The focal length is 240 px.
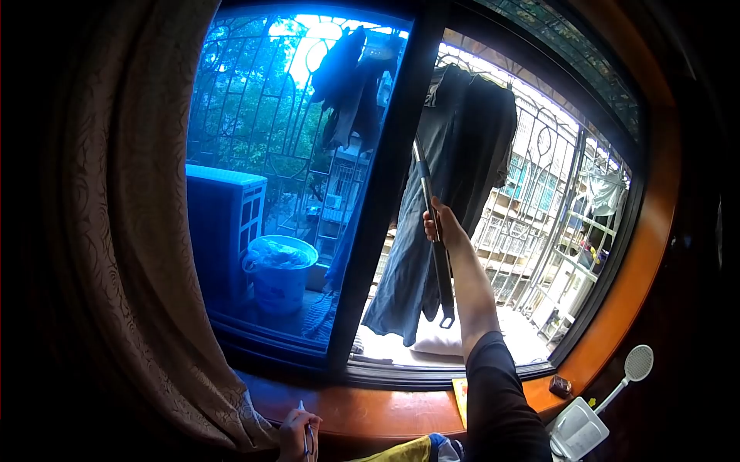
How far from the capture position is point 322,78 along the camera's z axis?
66.1 centimetres

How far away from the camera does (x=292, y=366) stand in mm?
627

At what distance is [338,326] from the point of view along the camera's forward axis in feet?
1.954

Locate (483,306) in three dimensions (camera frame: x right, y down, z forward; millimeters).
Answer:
(178, 113, 347)

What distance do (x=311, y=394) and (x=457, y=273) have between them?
573mm

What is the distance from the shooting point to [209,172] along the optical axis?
2.552ft

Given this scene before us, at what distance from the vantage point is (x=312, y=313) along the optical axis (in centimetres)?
94.7

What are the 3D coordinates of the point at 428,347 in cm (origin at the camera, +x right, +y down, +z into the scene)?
(21.5, 44.0, 86.2)

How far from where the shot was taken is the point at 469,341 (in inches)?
13.05

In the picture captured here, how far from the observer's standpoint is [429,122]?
2.272ft

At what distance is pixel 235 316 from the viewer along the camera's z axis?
824 mm

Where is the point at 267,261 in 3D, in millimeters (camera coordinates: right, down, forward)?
(-371, 82, 766)

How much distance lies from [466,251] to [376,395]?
1.832 feet

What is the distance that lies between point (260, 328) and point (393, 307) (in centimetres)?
45.4

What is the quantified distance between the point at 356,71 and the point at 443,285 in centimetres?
62.6

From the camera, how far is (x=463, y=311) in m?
0.377
